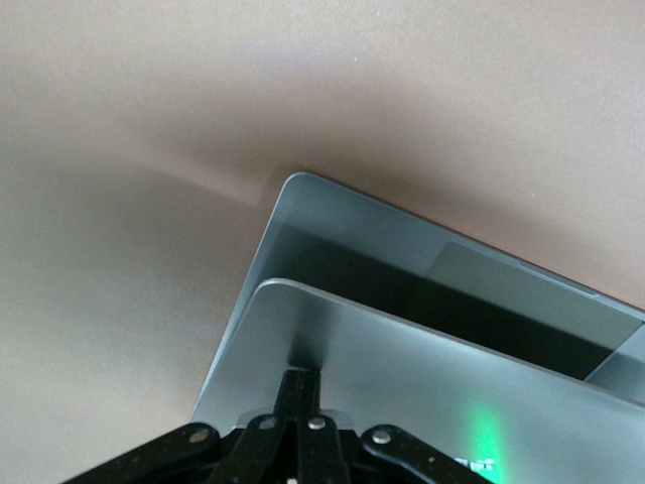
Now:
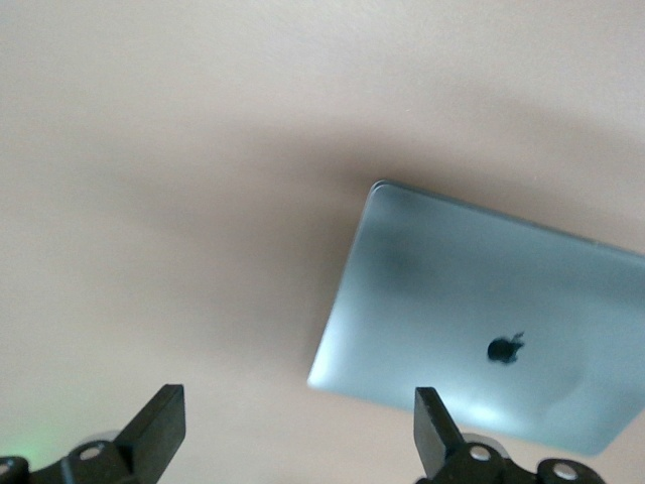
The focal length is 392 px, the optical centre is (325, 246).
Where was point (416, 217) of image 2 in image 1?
[353, 234]
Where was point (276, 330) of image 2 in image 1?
[139, 371]
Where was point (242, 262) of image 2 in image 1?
[79, 275]
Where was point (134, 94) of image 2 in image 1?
out of view
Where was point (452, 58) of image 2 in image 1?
out of view
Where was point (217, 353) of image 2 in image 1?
[49, 396]
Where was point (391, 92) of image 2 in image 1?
[329, 22]
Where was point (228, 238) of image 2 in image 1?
[52, 237]
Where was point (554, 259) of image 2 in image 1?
[536, 307]
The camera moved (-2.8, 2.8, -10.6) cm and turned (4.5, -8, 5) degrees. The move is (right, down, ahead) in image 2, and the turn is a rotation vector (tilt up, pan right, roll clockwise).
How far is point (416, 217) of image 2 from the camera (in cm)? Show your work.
Same point in image 1: (353, 234)
Lens distortion: small
With the camera's turn undone = (353, 234) rotated by (-4.5, 8, -5) degrees = (409, 260)
Shift in y = 260 - 217 = 43 px
Pixels from centre = 260 - 246 = 14 px
Depth = (focal length * move down - pixels from centre * move ahead) / shift = (392 * 2.8 - 14 * (-10.6)) / 43 = (1097.6 - (-148.4)) / 43 = 1246 / 43 = 29.0 cm
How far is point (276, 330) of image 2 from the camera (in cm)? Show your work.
Same point in image 1: (139, 371)
Lens distortion: small
With the camera's turn undone = (139, 371) rotated by (-4.5, 8, -5) degrees = (210, 411)
Shift in y = 411 - 330 = 81 px
Pixels from centre = 411 - 246 = 165 px
Depth = (focal length * move down - pixels from centre * move ahead) / shift = (392 * 2.8 - 165 * (-10.6)) / 81 = (1097.6 - (-1749)) / 81 = 2846.6 / 81 = 35.1 cm
